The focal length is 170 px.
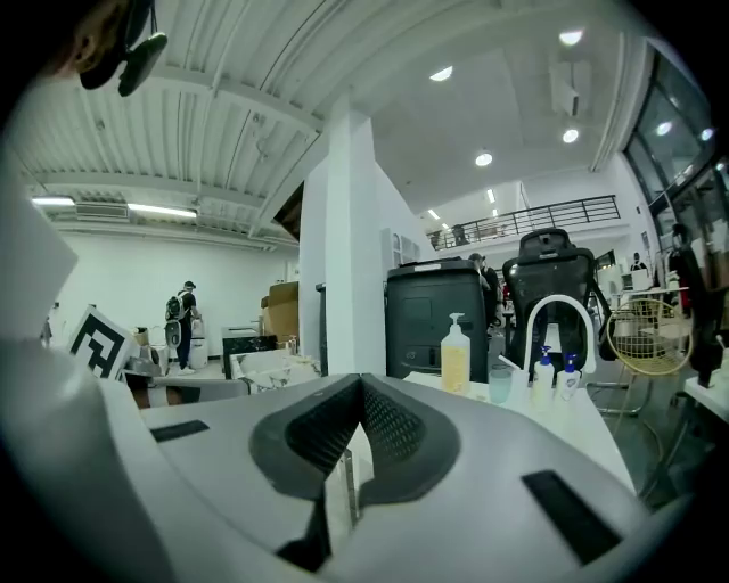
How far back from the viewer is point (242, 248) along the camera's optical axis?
3468 millimetres

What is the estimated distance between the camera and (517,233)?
4.344 m

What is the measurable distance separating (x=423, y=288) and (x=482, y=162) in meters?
5.838

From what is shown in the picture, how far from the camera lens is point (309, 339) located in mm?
1518

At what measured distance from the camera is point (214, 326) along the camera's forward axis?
9.529 ft

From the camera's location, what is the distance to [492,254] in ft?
16.252

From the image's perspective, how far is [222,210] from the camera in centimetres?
251.9

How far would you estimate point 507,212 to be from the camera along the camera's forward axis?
180.49 inches

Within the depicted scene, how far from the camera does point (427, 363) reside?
0.820 metres

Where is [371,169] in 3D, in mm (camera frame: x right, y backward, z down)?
(52, -984, -774)

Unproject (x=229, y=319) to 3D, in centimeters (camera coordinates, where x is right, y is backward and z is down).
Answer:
(-287.5, -313.0, 65.5)

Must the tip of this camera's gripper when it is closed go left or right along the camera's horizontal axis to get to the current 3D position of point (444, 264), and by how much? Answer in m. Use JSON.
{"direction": "right", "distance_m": 0.394}

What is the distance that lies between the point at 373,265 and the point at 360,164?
63.0 cm

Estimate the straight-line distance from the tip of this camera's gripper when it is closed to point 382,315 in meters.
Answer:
0.814

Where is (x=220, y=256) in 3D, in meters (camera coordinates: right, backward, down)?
(-3.141, -3.118, -0.705)

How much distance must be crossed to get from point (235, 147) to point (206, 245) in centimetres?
254.1

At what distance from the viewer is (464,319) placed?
771 mm

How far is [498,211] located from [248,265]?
302.08 inches

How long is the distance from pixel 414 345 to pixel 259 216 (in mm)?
3123

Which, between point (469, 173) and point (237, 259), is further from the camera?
point (469, 173)

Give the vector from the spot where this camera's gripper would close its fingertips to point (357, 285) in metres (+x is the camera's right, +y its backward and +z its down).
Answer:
(-0.024, -0.687, -0.070)

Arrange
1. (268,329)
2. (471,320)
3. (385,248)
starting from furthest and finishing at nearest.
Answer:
(385,248) → (268,329) → (471,320)

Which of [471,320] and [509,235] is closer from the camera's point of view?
[471,320]

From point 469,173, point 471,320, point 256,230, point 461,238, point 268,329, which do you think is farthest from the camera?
point 461,238

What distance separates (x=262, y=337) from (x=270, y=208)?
6.689 ft

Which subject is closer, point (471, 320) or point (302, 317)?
point (471, 320)

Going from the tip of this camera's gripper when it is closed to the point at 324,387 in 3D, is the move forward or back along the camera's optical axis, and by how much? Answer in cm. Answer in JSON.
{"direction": "back", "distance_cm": 2.1}
